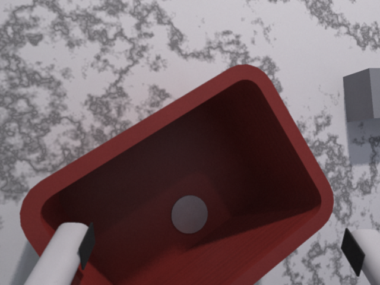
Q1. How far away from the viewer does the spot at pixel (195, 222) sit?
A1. approximately 20.3 cm

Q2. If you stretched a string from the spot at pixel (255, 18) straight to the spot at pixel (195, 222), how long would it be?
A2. approximately 14.3 cm

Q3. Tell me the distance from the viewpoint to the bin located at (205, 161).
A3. approximately 20.9 cm

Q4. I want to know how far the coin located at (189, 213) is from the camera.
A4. approximately 20.2 cm

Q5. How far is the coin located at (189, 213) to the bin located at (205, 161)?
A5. approximately 3.4 cm

